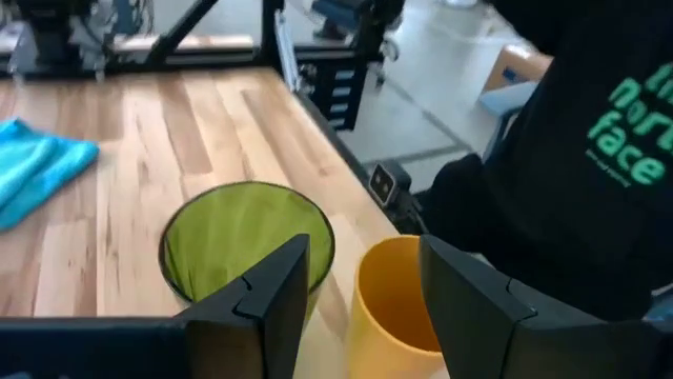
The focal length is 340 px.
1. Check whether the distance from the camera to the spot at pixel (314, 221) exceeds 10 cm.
Yep
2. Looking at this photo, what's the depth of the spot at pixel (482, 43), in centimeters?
368 cm
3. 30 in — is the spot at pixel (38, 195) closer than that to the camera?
Yep
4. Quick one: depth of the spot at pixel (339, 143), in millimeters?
547 mm
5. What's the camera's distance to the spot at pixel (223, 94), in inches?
24 in
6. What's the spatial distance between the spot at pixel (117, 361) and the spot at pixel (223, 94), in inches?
25 in
